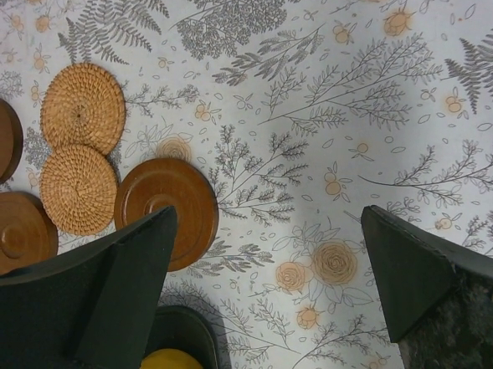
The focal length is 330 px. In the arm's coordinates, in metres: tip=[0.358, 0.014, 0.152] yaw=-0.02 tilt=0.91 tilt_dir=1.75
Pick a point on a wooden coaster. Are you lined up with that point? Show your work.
Wooden coaster: at (161, 182)
Going straight down, the gripper lands at: (312, 195)
Offset right in the image ≈ -0.145 m
Offset up in the image ≈ 0.010 m
Image right, in the arm's axes = (cos(yaw), sin(yaw)) = (cos(-0.02), sin(-0.02)) = (1.000, -0.020)
Image up, in the arm's axes = (-sin(yaw), cos(yaw)) = (0.020, 1.000)
Move = offset right · image right + offset up · image up = -0.145 · (1.000, -0.020) + 0.010 · (0.020, 1.000) = (-0.145, 0.013) m
New position = tip + move = (0.358, 0.014) + (-0.145, 0.013) = (0.213, 0.027) m
Distance to move = √((-0.145)² + 0.013²) = 0.146 m
Lined up (within 0.02 m)? 0.146 ≥ 0.02, so no
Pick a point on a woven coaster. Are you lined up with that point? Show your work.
Woven coaster: at (82, 110)
Going straight down, the gripper lands at: (312, 195)
Offset right in the image ≈ -0.241 m
Offset up in the image ≈ 0.086 m
Image right, in the arm's axes = (cos(yaw), sin(yaw)) = (cos(-0.02), sin(-0.02)) = (1.000, -0.020)
Image up, in the arm's axes = (-sin(yaw), cos(yaw)) = (0.020, 1.000)
Move = offset right · image right + offset up · image up = -0.241 · (1.000, -0.020) + 0.086 · (0.020, 1.000) = (-0.239, 0.091) m
New position = tip + move = (0.358, 0.014) + (-0.239, 0.091) = (0.119, 0.105) m
Distance to move = √((-0.239)² + 0.091²) = 0.256 m
Lined up (within 0.02 m)? 0.256 ≥ 0.02, so no
